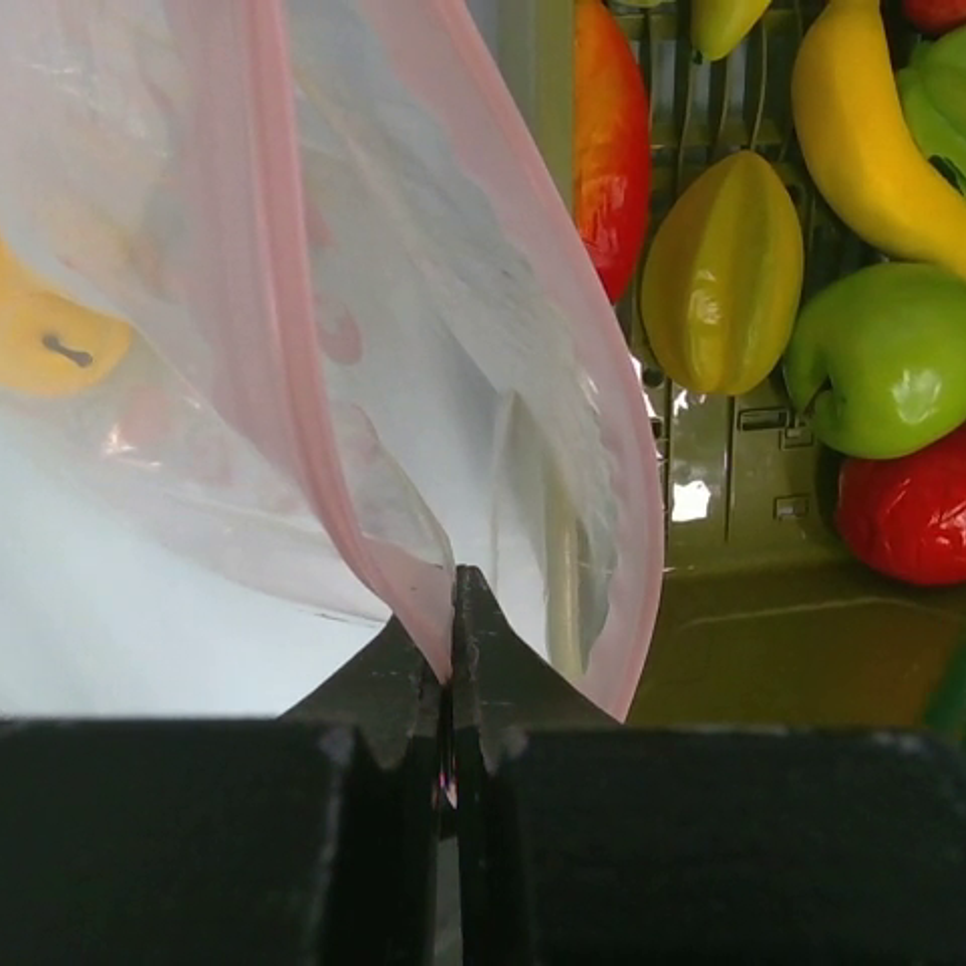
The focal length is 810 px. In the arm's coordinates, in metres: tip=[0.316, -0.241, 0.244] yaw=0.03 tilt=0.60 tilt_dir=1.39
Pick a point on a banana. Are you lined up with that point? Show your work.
Banana: at (884, 151)
Going straight down, the gripper lands at: (372, 368)
Gap right in the image ≈ 0.193 m
Gap up in the image ≈ 0.083 m
Image right, in the arm's axes = (cos(yaw), sin(yaw)) = (cos(0.03), sin(0.03)) = (1.000, 0.030)
Image up, in the arm's axes = (-sin(yaw), cos(yaw)) = (-0.030, 1.000)
Move = gap right * image right + gap up * image up = 0.193 * (1.000, 0.030) + 0.083 * (-0.030, 1.000) = (0.191, 0.089) m
New position = tip + move = (0.316, -0.241) + (0.191, 0.089) = (0.507, -0.152) m
Length of the move = sqrt(0.191^2 + 0.089^2) = 0.211 m
Lined up (within 0.02 m)? 0.211 >= 0.02, so no
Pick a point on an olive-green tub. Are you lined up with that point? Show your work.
Olive-green tub: at (773, 606)
Going straight down, the gripper lands at: (372, 368)
Gap right in the image ≈ 0.178 m
Gap up in the image ≈ -0.110 m
Image right, in the arm's axes = (cos(yaw), sin(yaw)) = (cos(0.03), sin(0.03)) = (1.000, 0.030)
Image up, in the arm's axes = (-sin(yaw), cos(yaw)) = (-0.030, 1.000)
Move = gap right * image right + gap up * image up = 0.178 * (1.000, 0.030) + (-0.110) * (-0.030, 1.000) = (0.181, -0.105) m
New position = tip + move = (0.316, -0.241) + (0.181, -0.105) = (0.497, -0.346) m
Length of the move = sqrt(0.181^2 + (-0.105)^2) = 0.209 m
Lined up (within 0.02 m)? 0.209 >= 0.02, so no
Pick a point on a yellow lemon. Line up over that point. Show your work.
Yellow lemon: at (9, 302)
Going straight down, the gripper lands at: (372, 368)
Gap right in the image ≈ -0.144 m
Gap up in the image ≈ 0.029 m
Image right, in the arm's axes = (cos(yaw), sin(yaw)) = (cos(0.03), sin(0.03)) = (1.000, 0.030)
Image up, in the arm's axes = (-sin(yaw), cos(yaw)) = (-0.030, 1.000)
Move = gap right * image right + gap up * image up = -0.144 * (1.000, 0.030) + 0.029 * (-0.030, 1.000) = (-0.145, 0.025) m
New position = tip + move = (0.316, -0.241) + (-0.145, 0.025) = (0.171, -0.216) m
Length of the move = sqrt((-0.145)^2 + 0.025^2) = 0.147 m
Lined up already (within 0.02 m)? 0.147 >= 0.02, so no
